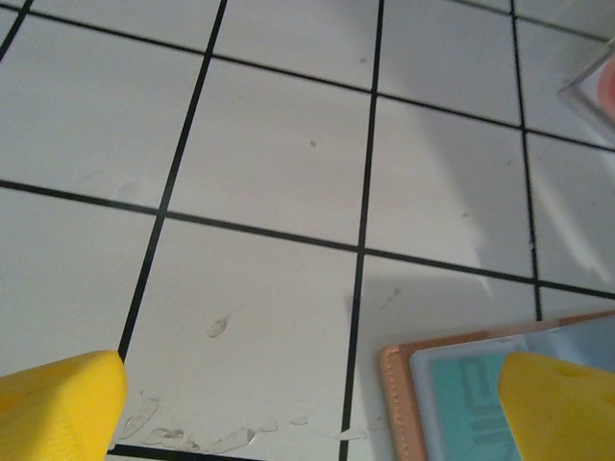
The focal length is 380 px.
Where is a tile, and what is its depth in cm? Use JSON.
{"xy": [274, 160], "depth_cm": 20.2}
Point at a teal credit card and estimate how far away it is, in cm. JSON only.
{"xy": [473, 424], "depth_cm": 17.0}
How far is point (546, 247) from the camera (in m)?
0.214
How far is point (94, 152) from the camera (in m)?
0.186
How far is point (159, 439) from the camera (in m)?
0.152
